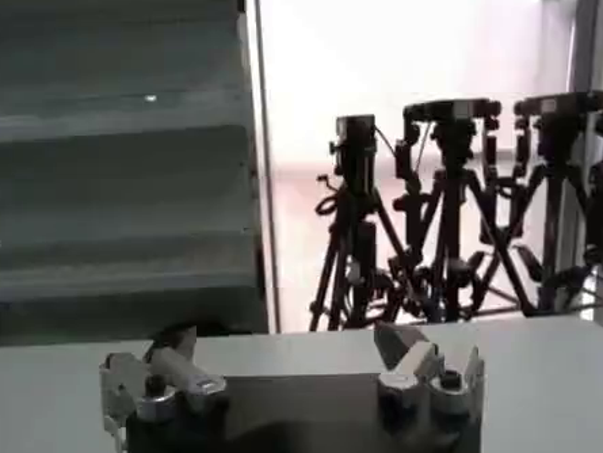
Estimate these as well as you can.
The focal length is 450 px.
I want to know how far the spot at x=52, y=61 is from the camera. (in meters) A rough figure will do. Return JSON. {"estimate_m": 1.3}
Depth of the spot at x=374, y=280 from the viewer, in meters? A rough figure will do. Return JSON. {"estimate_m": 1.1}
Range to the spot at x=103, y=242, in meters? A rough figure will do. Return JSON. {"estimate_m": 1.4}
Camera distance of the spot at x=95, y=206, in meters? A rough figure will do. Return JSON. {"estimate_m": 1.4}
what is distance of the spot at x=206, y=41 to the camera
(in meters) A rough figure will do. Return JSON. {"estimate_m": 1.3}
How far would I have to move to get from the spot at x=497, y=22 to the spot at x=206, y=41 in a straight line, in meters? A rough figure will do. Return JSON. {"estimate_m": 1.0}
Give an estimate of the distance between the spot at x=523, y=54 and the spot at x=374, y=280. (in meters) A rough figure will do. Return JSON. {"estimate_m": 1.0}
